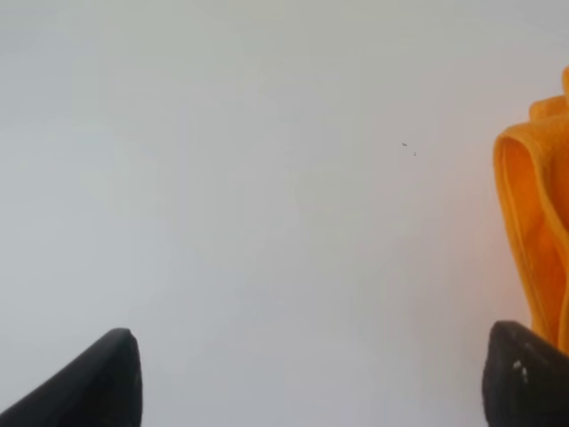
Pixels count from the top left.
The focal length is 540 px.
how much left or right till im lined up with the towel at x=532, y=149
Right 11.6 cm.
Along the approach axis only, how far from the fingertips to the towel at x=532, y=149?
Approx. 15.6 cm.
